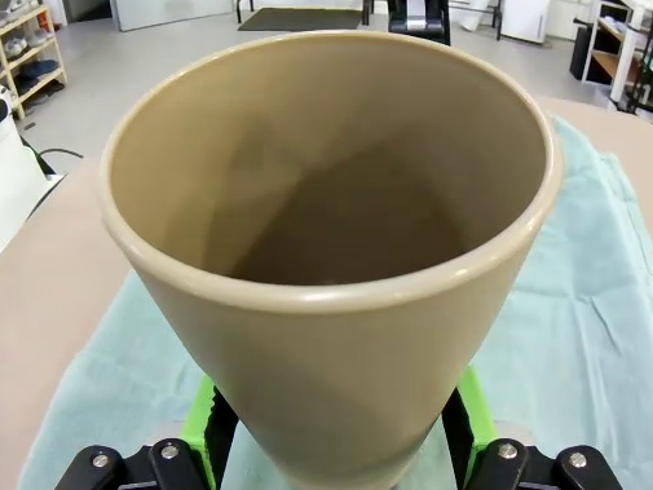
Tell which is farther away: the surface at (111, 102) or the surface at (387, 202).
The surface at (111, 102).
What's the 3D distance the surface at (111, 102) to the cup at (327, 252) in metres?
2.78 metres.
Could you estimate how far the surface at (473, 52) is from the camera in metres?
2.89 metres.
